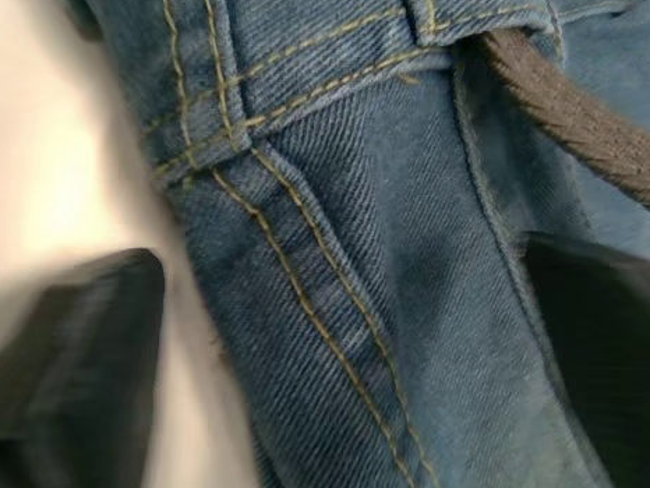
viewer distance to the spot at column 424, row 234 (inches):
4
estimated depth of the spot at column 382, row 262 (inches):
4
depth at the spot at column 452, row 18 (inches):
4
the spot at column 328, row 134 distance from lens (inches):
4
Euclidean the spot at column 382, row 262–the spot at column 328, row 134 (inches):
1
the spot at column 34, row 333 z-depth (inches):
3
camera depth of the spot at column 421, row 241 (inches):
4
